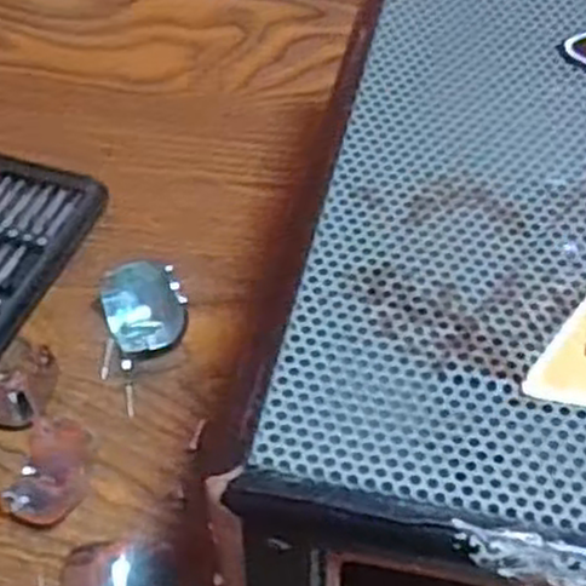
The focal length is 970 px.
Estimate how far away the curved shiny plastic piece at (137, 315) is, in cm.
36.9
